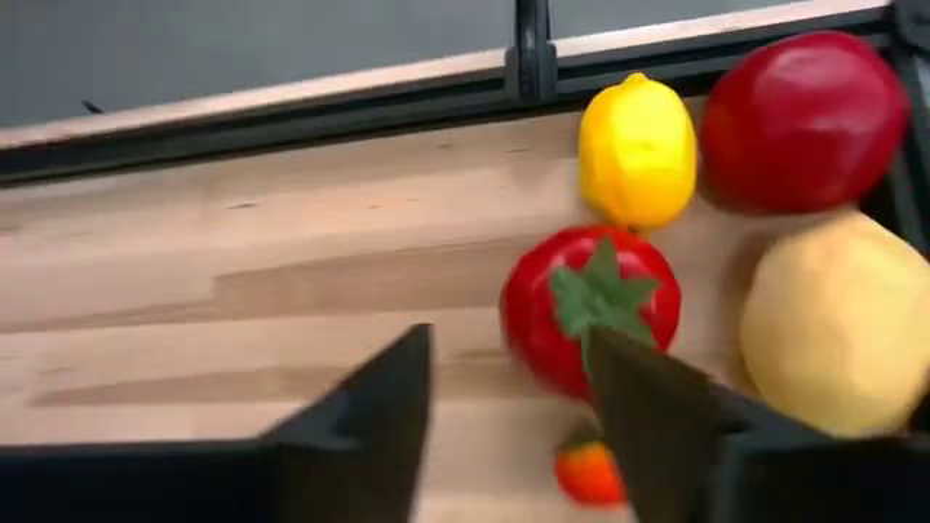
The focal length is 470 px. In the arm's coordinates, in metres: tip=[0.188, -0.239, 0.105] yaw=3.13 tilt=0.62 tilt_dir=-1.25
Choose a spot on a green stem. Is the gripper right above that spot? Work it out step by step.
Green stem: pixel (590, 304)
Spot straight below the gripper: (542, 353)
Error right in the picture ≈ 0.018 m
Error up in the picture ≈ 0.016 m
Picture right, in the arm's axes = (cos(yaw), sin(yaw)) = (cos(3.13), sin(3.13)) = (-1.000, 0.012)
Picture up, in the arm's axes = (-sin(yaw), cos(yaw)) = (-0.012, -1.000)
Move = error right * picture right + error up * picture up = 0.018 * (-1.000, 0.012) + 0.016 * (-0.012, -1.000) = (-0.018, -0.016) m
Goal = tip + move = (0.188, -0.239) + (-0.018, -0.016) = (0.170, -0.255) m
Length of the move = sqrt((-0.018)^2 + (-0.016)^2) = 0.024 m
Lined up (within 0.02 m)? 0.024 >= 0.02, so no
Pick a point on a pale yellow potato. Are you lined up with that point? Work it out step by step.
Pale yellow potato: pixel (834, 320)
Spot straight below the gripper: (542, 353)
Error right in the picture ≈ 0.096 m
Error up in the picture ≈ 0.010 m
Picture right, in the arm's axes = (cos(yaw), sin(yaw)) = (cos(3.13), sin(3.13)) = (-1.000, 0.012)
Picture up, in the arm's axes = (-sin(yaw), cos(yaw)) = (-0.012, -1.000)
Move = error right * picture right + error up * picture up = 0.096 * (-1.000, 0.012) + 0.010 * (-0.012, -1.000) = (-0.096, -0.009) m
Goal = tip + move = (0.188, -0.239) + (-0.096, -0.009) = (0.092, -0.248) m
Length of the move = sqrt((-0.096)^2 + (-0.009)^2) = 0.096 m
Lined up (within 0.02 m)? 0.096 >= 0.02, so no
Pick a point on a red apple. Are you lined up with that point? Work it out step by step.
Red apple: pixel (799, 124)
Spot straight below the gripper: (542, 353)
Error right in the picture ≈ 0.095 m
Error up in the picture ≈ 0.081 m
Picture right, in the arm's axes = (cos(yaw), sin(yaw)) = (cos(3.13), sin(3.13)) = (-1.000, 0.012)
Picture up, in the arm's axes = (-sin(yaw), cos(yaw)) = (-0.012, -1.000)
Move = error right * picture right + error up * picture up = 0.095 * (-1.000, 0.012) + 0.081 * (-0.012, -1.000) = (-0.096, -0.080) m
Goal = tip + move = (0.188, -0.239) + (-0.096, -0.080) = (0.092, -0.319) m
Length of the move = sqrt((-0.096)^2 + (-0.080)^2) = 0.125 m
Lined up (within 0.02 m)? 0.125 >= 0.02, so no
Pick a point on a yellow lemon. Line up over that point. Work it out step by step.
Yellow lemon: pixel (637, 146)
Spot straight below the gripper: (542, 353)
Error right in the picture ≈ 0.039 m
Error up in the picture ≈ 0.081 m
Picture right, in the arm's axes = (cos(yaw), sin(yaw)) = (cos(3.13), sin(3.13)) = (-1.000, 0.012)
Picture up, in the arm's axes = (-sin(yaw), cos(yaw)) = (-0.012, -1.000)
Move = error right * picture right + error up * picture up = 0.039 * (-1.000, 0.012) + 0.081 * (-0.012, -1.000) = (-0.040, -0.081) m
Goal = tip + move = (0.188, -0.239) + (-0.040, -0.081) = (0.148, -0.320) m
Length of the move = sqrt((-0.040)^2 + (-0.081)^2) = 0.090 m
Already lined up (within 0.02 m)? 0.090 >= 0.02, so no
